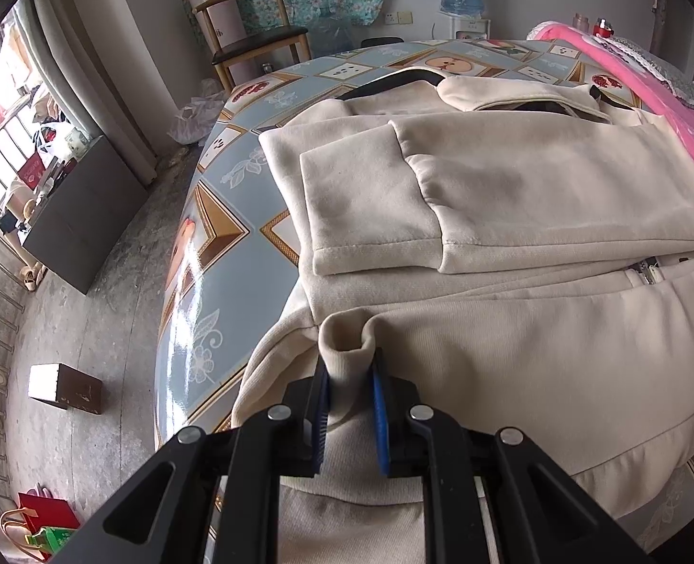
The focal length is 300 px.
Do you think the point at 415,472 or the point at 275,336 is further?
the point at 275,336

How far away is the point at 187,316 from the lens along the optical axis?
0.569ft

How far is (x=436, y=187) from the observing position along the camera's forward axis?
0.16 m

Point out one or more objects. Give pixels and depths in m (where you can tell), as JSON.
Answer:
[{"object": "zipper", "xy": [642, 270]}, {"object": "jacket", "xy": [519, 325], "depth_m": 0.114}, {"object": "patterned sheet", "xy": [196, 250], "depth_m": 0.202}]

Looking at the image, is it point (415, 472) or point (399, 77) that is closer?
point (415, 472)

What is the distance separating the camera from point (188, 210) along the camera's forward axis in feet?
0.81

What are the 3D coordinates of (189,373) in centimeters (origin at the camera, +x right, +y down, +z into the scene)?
(-9.4, 5.4, 15.2)

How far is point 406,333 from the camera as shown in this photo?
11.8 cm

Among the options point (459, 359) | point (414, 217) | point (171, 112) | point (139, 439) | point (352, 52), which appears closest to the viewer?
point (459, 359)

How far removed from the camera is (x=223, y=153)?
0.27m

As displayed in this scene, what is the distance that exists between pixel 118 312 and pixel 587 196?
1.21 m

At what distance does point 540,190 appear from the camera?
16.3 centimetres

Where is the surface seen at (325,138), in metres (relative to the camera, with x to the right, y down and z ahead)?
(-0.018, -0.114, 0.213)

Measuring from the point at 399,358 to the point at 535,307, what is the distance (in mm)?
69

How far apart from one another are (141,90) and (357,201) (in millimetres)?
1600

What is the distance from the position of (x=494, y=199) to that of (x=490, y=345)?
9.5 centimetres

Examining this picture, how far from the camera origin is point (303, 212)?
17.1 centimetres

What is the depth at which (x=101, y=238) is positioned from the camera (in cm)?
92.7
